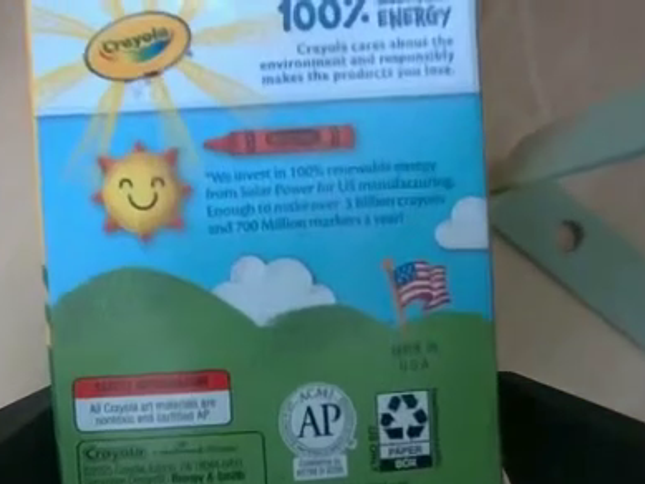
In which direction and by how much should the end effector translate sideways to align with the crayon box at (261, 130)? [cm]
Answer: 0.8 centimeters left
